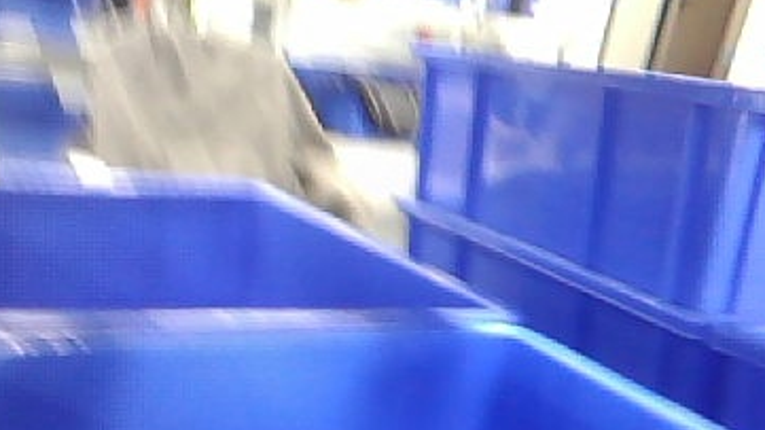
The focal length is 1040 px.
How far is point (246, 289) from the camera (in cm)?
94.3
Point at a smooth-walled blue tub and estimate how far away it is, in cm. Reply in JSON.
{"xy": [723, 198], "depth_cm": 68.8}
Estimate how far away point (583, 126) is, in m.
0.804
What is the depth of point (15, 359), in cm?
45.7
